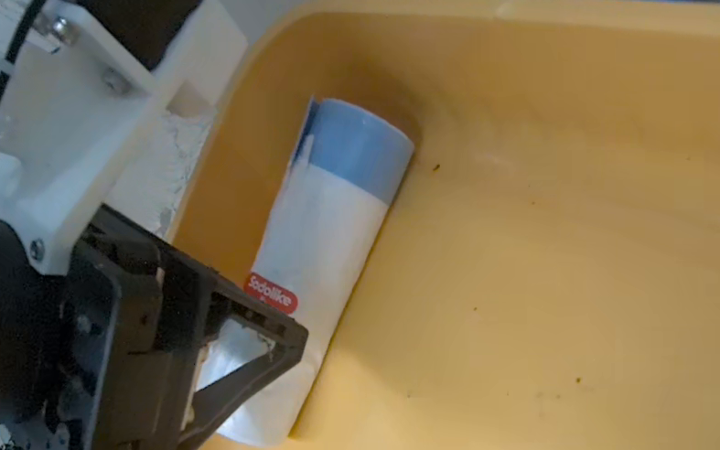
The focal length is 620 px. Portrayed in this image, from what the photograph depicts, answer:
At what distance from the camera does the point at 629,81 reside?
0.18 m

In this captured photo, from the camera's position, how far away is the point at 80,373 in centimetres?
17.0

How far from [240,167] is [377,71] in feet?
0.24

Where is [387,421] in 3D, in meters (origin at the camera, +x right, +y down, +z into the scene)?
(0.012, 0.081, 0.260)

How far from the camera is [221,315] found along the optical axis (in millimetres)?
208

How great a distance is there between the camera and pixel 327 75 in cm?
29.2

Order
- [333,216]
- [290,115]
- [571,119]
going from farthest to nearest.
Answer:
[290,115] > [333,216] > [571,119]

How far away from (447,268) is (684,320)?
0.328 ft

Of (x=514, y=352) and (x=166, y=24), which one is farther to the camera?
(x=514, y=352)

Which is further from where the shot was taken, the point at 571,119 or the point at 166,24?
the point at 571,119

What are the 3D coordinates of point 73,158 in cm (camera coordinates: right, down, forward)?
(-7.8, -1.5, 18.2)

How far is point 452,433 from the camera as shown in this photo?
237mm

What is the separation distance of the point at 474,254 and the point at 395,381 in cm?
6.2

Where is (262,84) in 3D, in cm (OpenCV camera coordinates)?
(-4.2, -5.5, 29.2)

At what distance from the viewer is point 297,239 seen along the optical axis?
0.28 meters

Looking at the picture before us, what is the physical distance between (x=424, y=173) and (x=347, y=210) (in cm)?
4.3

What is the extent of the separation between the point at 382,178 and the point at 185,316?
12.2 cm

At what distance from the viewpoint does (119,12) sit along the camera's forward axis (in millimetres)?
181

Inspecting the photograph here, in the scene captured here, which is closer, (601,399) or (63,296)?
(63,296)

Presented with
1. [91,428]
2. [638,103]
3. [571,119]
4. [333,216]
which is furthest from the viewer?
[333,216]

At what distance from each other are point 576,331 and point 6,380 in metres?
0.18

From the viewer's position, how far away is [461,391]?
241 millimetres

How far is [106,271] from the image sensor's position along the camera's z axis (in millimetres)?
167
